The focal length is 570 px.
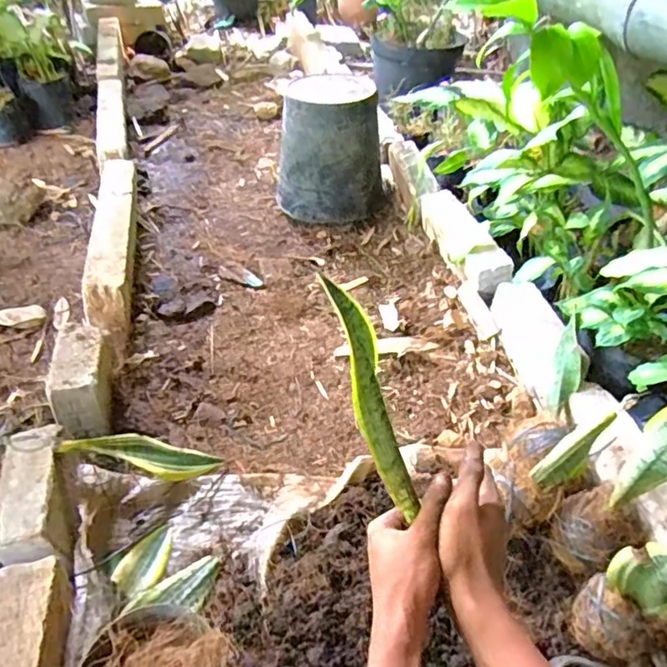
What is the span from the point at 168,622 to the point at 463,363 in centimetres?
73.8

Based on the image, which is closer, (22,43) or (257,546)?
(257,546)

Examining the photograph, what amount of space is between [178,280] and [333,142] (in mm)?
522

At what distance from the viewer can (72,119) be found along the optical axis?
203.7 cm

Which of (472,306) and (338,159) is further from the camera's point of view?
(338,159)

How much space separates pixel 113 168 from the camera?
1.452 metres

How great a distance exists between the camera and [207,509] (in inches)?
35.33

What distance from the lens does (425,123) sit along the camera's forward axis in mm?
2003

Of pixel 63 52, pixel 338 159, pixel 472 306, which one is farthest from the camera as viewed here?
pixel 63 52

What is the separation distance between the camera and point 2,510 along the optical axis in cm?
73.9

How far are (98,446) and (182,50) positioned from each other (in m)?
2.231

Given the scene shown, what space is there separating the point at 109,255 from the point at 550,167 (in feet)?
2.965

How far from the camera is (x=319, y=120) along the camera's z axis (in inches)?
55.18

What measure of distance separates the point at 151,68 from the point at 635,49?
2.160 m

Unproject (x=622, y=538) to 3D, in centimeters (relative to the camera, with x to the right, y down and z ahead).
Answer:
(38.7, 27.4, 75.8)

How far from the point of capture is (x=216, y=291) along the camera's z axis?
134.2cm

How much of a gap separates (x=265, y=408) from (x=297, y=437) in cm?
9.3

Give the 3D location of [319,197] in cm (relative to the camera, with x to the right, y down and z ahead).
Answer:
(-3.8, -37.1, 154.3)

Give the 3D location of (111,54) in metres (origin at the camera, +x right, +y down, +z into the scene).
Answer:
(-0.848, -1.067, 2.164)

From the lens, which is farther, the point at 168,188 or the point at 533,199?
the point at 168,188

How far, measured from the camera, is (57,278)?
4.417 feet

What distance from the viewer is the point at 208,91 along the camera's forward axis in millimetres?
2309

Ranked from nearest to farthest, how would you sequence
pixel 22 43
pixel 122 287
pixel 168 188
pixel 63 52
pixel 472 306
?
pixel 122 287 < pixel 472 306 < pixel 168 188 < pixel 22 43 < pixel 63 52
